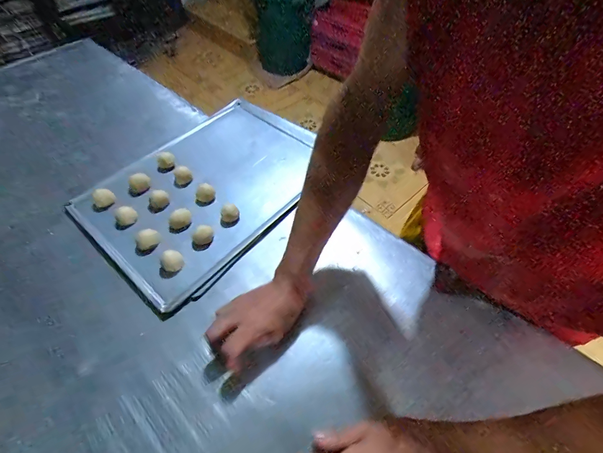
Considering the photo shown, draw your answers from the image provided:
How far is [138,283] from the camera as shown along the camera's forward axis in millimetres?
518

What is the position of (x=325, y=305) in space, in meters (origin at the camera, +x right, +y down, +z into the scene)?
(0.036, 0.121, 0.494)

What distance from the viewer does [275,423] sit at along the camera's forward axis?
42.1 cm

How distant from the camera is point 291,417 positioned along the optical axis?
1.400 feet

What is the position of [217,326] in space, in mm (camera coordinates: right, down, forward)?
(-115, 137, 438)

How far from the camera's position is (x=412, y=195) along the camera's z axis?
5.469 feet

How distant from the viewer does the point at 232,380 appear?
0.43 meters

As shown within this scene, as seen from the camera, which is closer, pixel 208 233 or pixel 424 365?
pixel 424 365

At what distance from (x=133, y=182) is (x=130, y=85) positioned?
0.35m

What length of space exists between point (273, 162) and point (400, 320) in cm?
40.9

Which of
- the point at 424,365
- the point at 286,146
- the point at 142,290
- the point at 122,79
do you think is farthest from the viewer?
the point at 122,79

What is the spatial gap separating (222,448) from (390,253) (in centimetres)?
37.3

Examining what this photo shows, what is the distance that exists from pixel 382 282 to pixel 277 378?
218 millimetres

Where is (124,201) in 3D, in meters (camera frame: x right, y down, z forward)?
(-0.337, -0.048, 0.609)

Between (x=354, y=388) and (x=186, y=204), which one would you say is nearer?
(x=354, y=388)

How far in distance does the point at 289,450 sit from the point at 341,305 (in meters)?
0.20

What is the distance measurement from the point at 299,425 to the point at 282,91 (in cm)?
192.1

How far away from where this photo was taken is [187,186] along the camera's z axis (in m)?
0.63

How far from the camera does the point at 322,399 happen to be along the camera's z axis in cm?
44.0

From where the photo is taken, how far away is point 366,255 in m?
0.55

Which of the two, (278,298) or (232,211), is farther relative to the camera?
(232,211)

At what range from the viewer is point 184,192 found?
0.62m

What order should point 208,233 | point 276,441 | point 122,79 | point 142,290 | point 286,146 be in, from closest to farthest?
point 276,441, point 142,290, point 208,233, point 286,146, point 122,79
